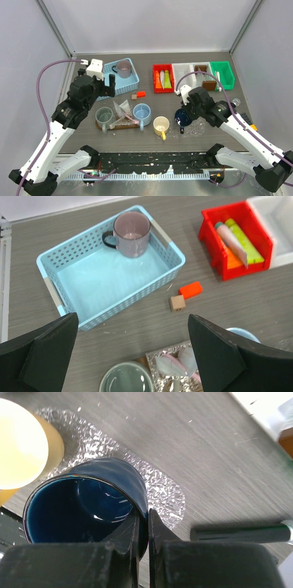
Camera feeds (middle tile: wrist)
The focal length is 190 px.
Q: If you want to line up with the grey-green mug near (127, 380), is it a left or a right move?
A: Left.
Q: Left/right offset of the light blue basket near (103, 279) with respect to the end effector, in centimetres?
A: Left 8.2 cm.
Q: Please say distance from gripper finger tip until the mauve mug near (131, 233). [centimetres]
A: 39.1 cm.
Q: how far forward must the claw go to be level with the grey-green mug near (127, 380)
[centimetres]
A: 2.7 cm.
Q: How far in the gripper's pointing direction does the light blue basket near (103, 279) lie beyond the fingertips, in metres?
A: 0.272 m.
